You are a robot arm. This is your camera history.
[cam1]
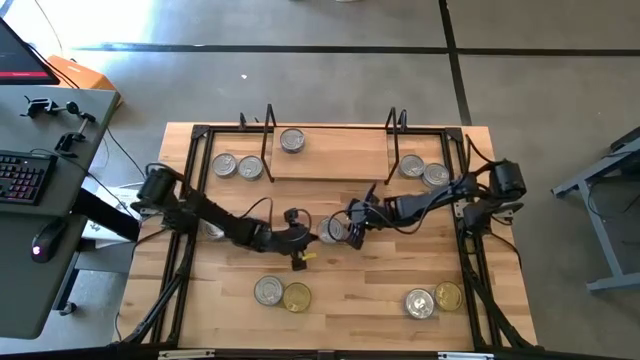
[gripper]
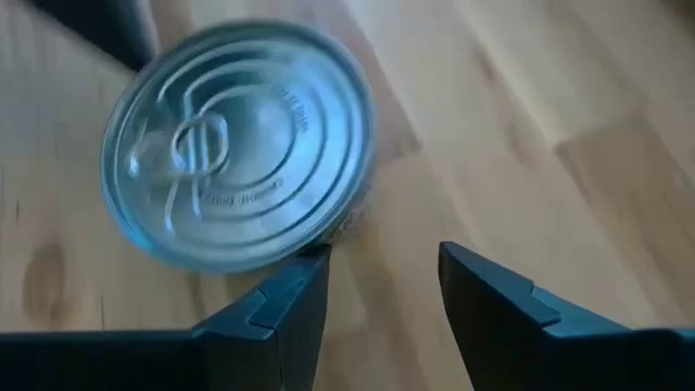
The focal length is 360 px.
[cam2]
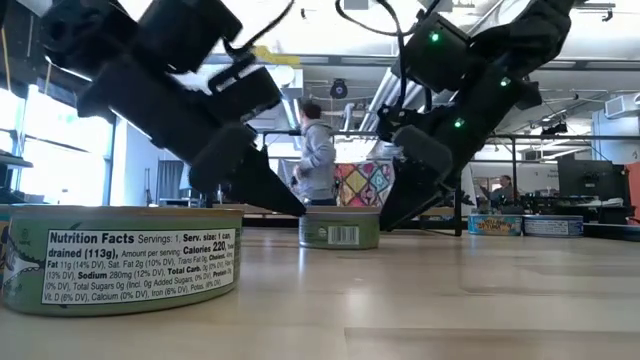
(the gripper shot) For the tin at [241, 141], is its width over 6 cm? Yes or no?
yes

